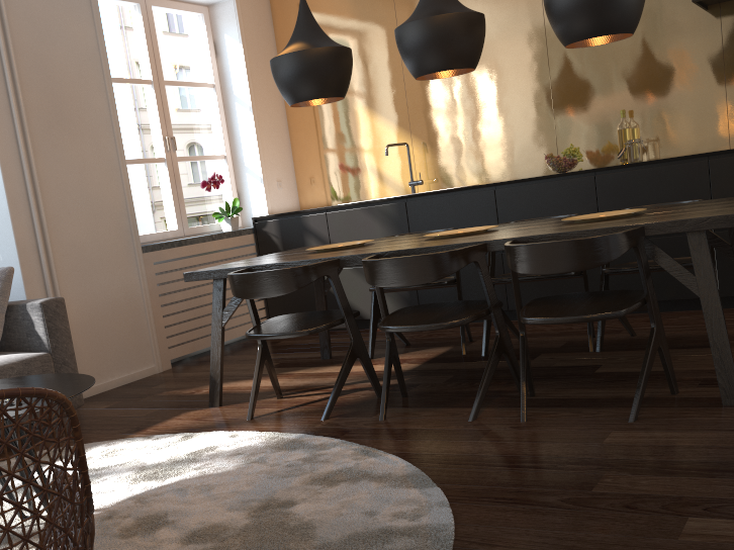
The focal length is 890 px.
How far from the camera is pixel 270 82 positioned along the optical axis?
7.06 metres

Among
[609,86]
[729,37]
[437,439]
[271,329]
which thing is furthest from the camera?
[609,86]

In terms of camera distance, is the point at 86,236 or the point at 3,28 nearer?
the point at 3,28

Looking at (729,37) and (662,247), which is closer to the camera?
(662,247)

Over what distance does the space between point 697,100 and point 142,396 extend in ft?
12.6

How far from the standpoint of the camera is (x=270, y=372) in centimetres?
429

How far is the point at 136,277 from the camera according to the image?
559cm

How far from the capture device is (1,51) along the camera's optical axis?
482 cm

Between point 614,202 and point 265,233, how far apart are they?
99.5 inches

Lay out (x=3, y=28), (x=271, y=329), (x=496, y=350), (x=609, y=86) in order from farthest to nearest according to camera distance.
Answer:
(x=609, y=86) → (x=3, y=28) → (x=271, y=329) → (x=496, y=350)

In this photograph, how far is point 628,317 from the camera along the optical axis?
533 centimetres

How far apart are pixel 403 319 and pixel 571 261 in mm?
820

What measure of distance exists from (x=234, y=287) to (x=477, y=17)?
159 centimetres

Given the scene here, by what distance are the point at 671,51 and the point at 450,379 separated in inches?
112

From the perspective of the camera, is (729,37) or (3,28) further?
(729,37)

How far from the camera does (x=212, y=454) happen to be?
3.44 m

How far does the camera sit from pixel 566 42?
3.82m

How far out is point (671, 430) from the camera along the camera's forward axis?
3.02m

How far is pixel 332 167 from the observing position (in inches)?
279

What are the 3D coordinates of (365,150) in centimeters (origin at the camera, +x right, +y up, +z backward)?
(-1, 95, -692)

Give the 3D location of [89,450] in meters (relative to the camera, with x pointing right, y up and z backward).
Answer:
(-1.20, -0.76, -3.78)

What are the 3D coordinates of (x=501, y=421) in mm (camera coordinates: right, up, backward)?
(518, -561, -3420)

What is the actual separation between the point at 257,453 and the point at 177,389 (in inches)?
68.4
